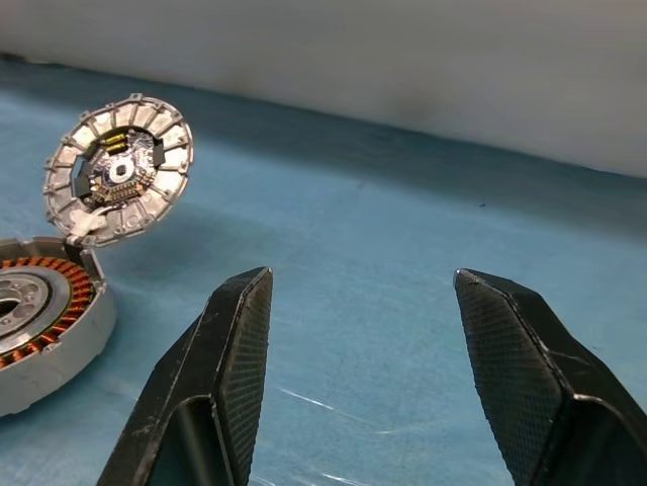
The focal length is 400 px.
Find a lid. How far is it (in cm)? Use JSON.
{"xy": [117, 171], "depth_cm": 22.8}
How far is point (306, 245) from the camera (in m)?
0.278
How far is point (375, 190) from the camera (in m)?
0.344
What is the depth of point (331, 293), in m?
0.242
